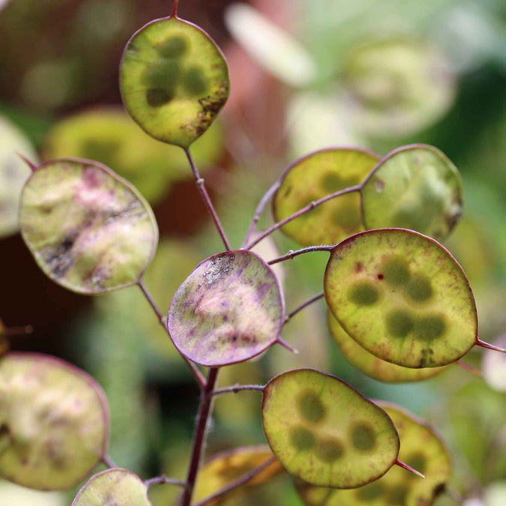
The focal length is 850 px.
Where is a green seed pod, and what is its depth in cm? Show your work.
Location: (402, 297)
Endpoints: (333, 250), (472, 345)
Apparent span = sqrt((472 - 333)**2 + (345 - 250)**2) = 168 px
Actual span ~ 3.9 cm
Depth = focal length * actual span / apparent span = 850 * 3.9 / 168 = 19.7 cm
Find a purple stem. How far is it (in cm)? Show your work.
Location: (302, 211)
Endpoints: (245, 247), (360, 184)
Apparent span = sqrt((360 - 245)**2 + (247 - 184)**2) = 131 px
Actual span ~ 3.4 cm
Depth = focal length * actual span / apparent span = 850 * 3.4 / 131 = 22.1 cm
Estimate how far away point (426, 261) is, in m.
0.19
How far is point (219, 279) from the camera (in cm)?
19.4
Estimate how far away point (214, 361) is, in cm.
18.3
